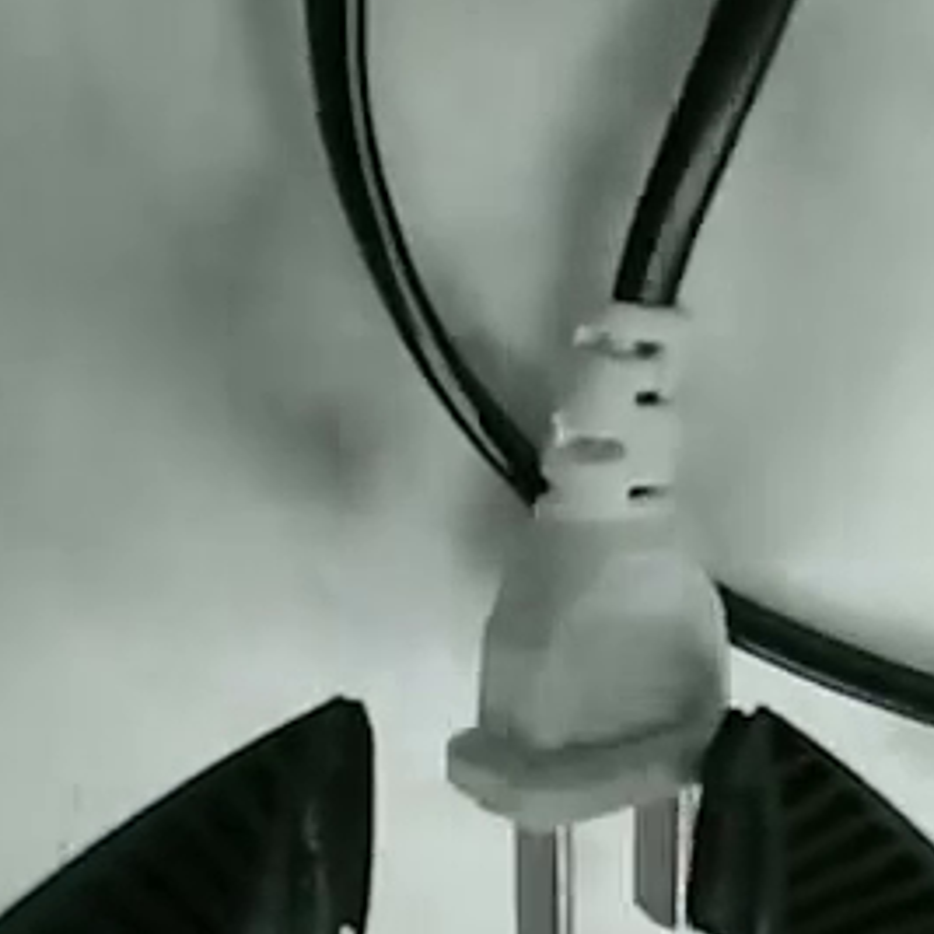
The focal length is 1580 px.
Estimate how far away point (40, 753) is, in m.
0.15
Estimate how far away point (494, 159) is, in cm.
12.2
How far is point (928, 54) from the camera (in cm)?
11.8
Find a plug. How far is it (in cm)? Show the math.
Pixel: (603, 638)
Opposite edges: (491, 615), (727, 664)
Size in the image = √((727 − 491)² + (664 − 615)²) = 241 px
Physical size ≈ 1.9 cm
Depth = focal length × physical size / size in the image = 1580 × 1.9 / 241 = 12.5 cm
